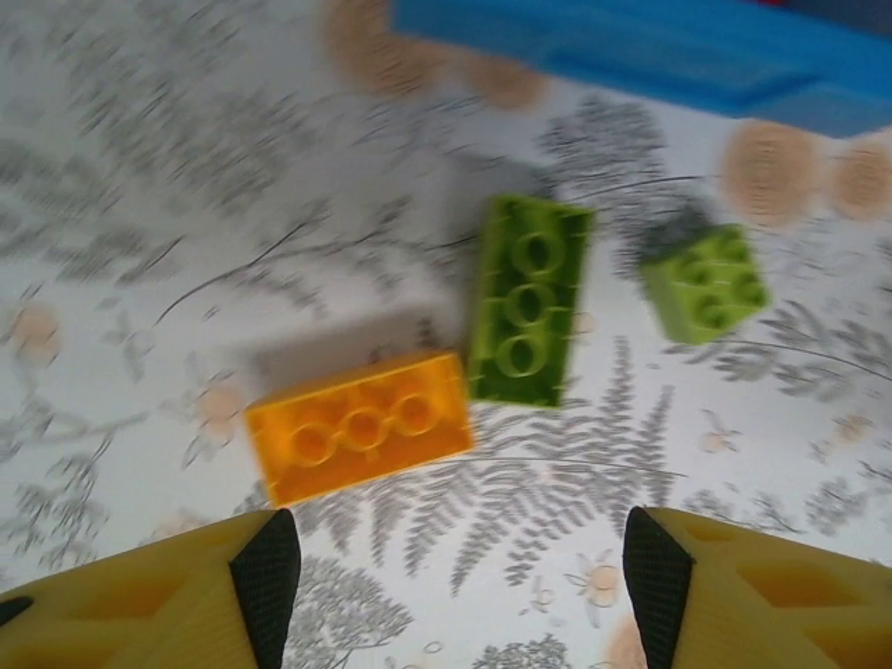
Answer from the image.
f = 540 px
Question: Where, right or left, would the blue bin at 722,56 be in a left-right mirrored copy of the picture?
Answer: Left

Question: Where should a robot be, right or left of the blue bin at 722,56, to push it away from the side edge of the picture it's nearest?
Answer: Right

